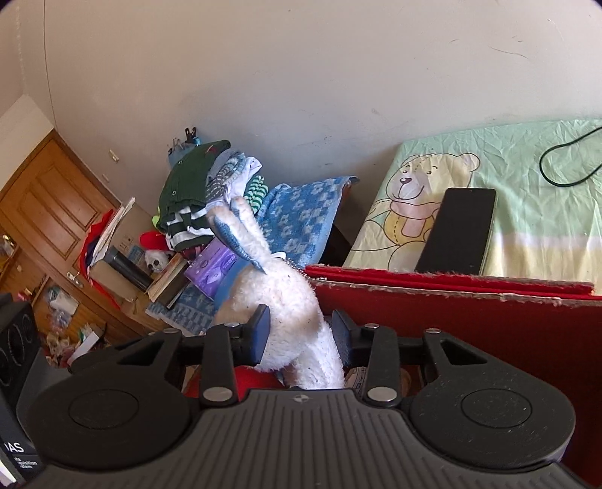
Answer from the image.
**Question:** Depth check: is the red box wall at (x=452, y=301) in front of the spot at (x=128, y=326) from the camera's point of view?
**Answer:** Yes.

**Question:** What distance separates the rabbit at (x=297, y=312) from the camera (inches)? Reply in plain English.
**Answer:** The depth of the rabbit at (x=297, y=312) is 5.6 inches.

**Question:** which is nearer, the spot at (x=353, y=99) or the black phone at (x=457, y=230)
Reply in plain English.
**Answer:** Of the spot at (x=353, y=99) and the black phone at (x=457, y=230), the camera is closer to the black phone at (x=457, y=230).

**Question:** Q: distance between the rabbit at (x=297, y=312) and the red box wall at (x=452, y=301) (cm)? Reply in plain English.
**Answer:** The real-world distance between the rabbit at (x=297, y=312) and the red box wall at (x=452, y=301) is approximately 8.2 centimetres.

